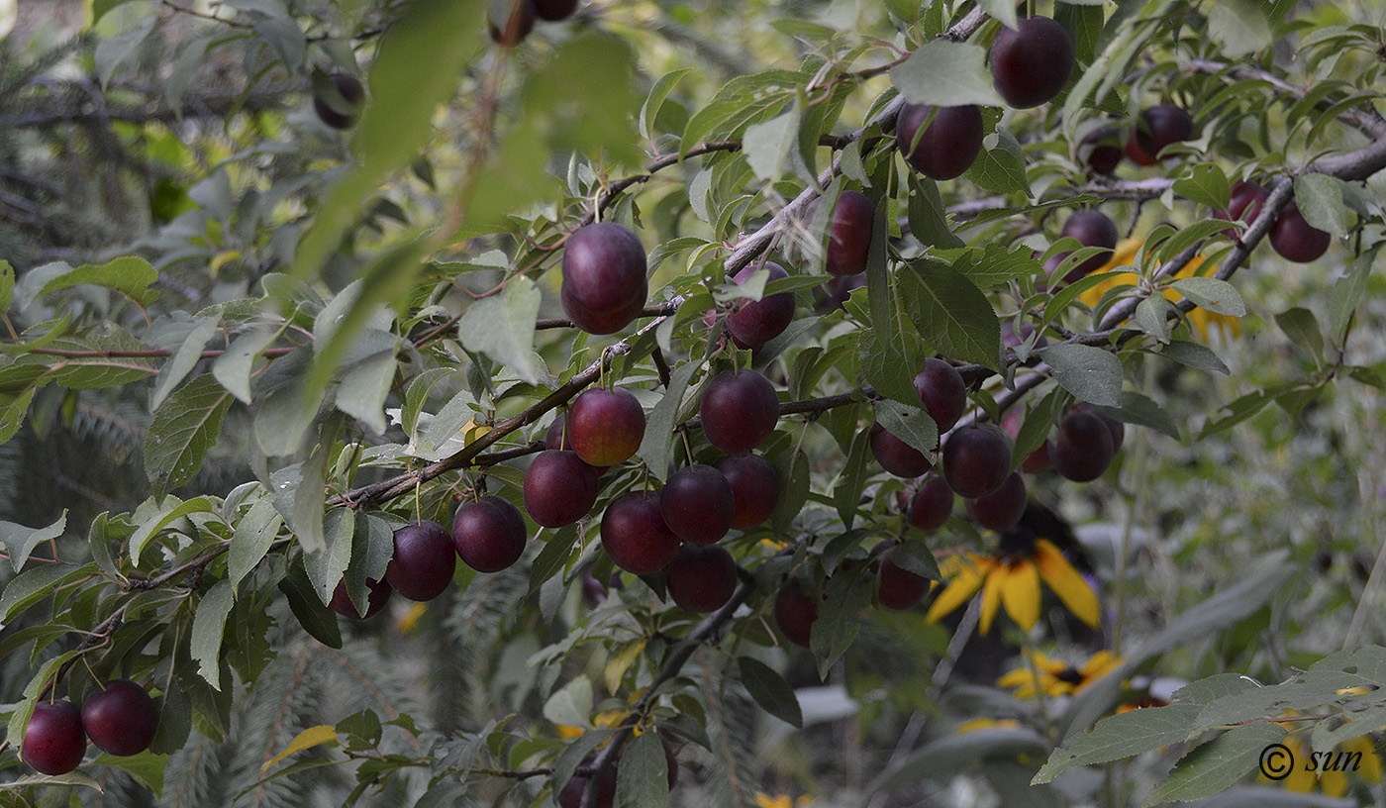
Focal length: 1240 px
Q: Checking: how far is the yellow flower located at column 1015, row 582 from my camera right now in centimeters?
A: 59.6 cm
Q: How far is the spot at column 705, row 587 from me, looking through this camera in centimeters?
A: 35.2 cm
Q: Which one is more distant from the lens: the spot at column 1022, row 561 or the spot at column 175, row 452?
A: The spot at column 1022, row 561
